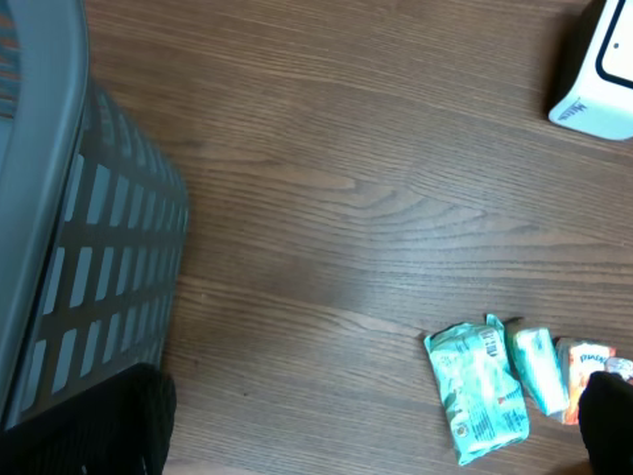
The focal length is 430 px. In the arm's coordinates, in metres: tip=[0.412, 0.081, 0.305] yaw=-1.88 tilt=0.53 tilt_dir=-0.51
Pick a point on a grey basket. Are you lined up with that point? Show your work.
Grey basket: at (78, 271)
Going straight down, the gripper lands at: (332, 293)
Error right in the image ≈ -0.112 m
Error up in the image ≈ 0.024 m
Image right, in the arm's axes = (cos(yaw), sin(yaw)) = (cos(-1.88), sin(-1.88)) = (-0.304, -0.953)
Image up, in the arm's axes = (-sin(yaw), cos(yaw)) = (0.953, -0.304)
Move = error right × image right + error up × image up = -0.112 × (-0.304, -0.953) + 0.024 × (0.953, -0.304) = (0.057, 0.099) m
Goal = tip + move = (0.412, 0.081) + (0.057, 0.099) = (0.469, 0.180) m
Distance to move = √(0.057² + 0.099²) = 0.114 m
Lined up (within 0.02 m)? 0.114 ≥ 0.02, so no
